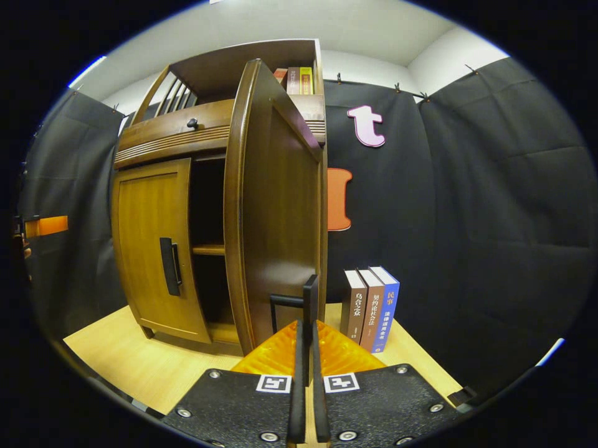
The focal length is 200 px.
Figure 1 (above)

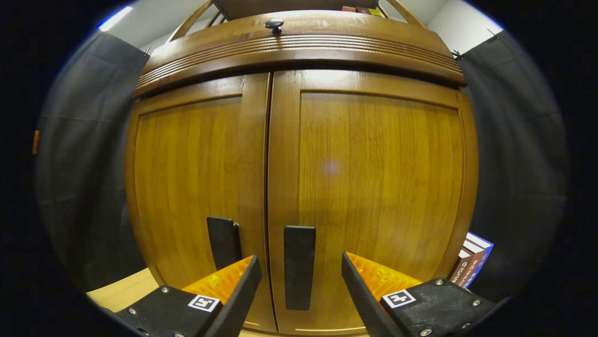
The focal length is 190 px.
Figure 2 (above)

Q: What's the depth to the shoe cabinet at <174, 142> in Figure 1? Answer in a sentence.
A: The camera is 0.299 meters from the shoe cabinet at <174, 142> in Figure 1.
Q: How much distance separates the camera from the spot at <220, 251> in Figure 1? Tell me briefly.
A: Roughly 0.337 meters.
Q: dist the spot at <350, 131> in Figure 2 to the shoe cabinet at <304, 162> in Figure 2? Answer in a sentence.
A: It's about 0.057 meters.
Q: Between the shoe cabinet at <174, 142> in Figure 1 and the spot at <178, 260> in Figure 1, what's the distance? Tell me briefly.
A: ~0.258 meters
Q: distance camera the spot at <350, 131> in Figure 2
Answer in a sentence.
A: Its depth is about 0.167 meters.
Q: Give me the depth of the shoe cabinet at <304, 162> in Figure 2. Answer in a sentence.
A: The shoe cabinet at <304, 162> in Figure 2 sits about 0.175 meters away.
